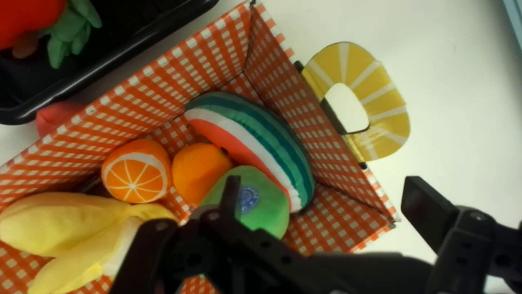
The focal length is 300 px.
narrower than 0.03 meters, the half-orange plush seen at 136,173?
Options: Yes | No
No
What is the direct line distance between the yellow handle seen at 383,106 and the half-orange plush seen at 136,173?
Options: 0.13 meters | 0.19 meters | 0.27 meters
0.19 meters
